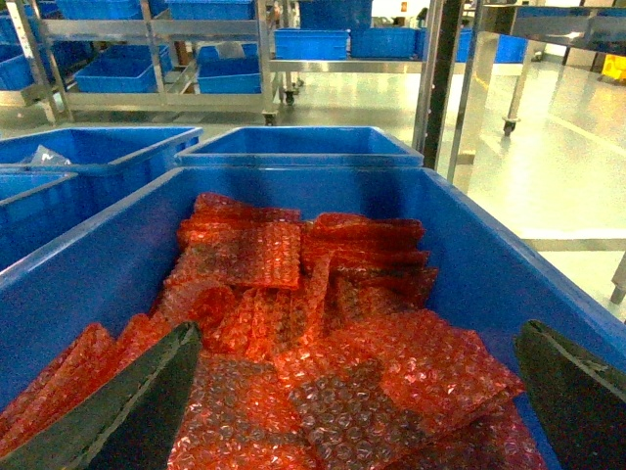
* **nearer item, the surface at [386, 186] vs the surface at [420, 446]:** the surface at [420, 446]
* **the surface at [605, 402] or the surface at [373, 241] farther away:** the surface at [373, 241]
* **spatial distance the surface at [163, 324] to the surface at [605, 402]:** 28.2 centimeters
